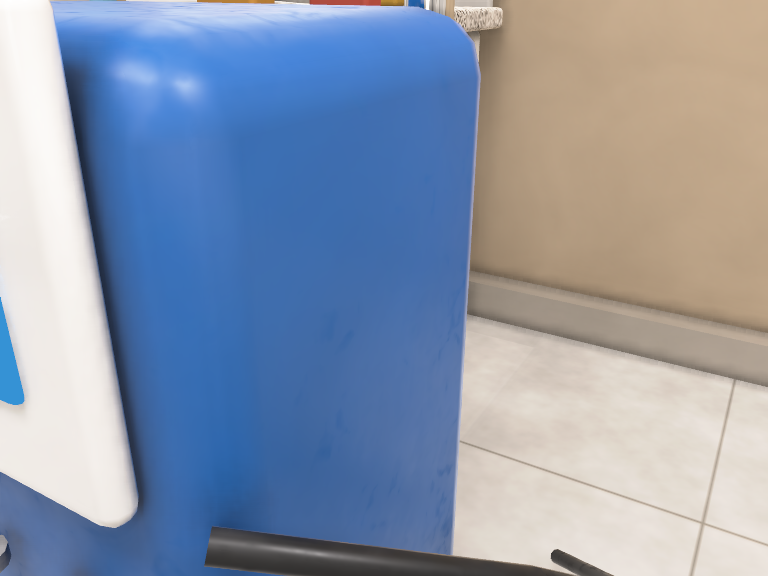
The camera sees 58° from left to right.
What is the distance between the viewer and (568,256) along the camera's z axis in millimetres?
1958

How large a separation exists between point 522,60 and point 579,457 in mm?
1037

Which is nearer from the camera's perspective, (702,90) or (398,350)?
(398,350)

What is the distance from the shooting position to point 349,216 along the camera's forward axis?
48.8 cm

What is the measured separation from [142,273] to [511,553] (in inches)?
40.52

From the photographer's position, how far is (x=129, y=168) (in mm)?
352

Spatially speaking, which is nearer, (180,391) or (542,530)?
(180,391)

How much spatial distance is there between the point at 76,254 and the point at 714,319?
1.786m

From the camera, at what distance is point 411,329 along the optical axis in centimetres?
61.9

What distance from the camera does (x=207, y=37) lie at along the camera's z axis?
37.6 cm

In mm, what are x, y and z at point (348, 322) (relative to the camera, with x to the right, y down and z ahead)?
(-27, 26, 518)

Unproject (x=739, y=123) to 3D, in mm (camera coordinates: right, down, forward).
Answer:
(842, -389, 1626)

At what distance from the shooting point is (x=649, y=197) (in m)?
1.789

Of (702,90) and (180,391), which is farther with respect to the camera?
(702,90)

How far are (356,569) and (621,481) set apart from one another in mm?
1107

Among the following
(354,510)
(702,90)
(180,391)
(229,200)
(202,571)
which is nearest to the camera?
(229,200)

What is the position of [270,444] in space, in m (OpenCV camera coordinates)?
(-0.076, 0.105, 0.460)

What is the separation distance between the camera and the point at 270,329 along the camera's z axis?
1.423 feet

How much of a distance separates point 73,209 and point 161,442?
0.154m

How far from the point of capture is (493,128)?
1939mm

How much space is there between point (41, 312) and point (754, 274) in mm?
1753

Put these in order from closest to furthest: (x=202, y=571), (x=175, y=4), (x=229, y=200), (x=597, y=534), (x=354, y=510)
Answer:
(x=229, y=200) → (x=202, y=571) → (x=354, y=510) → (x=175, y=4) → (x=597, y=534)

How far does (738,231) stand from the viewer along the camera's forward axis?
5.605 feet
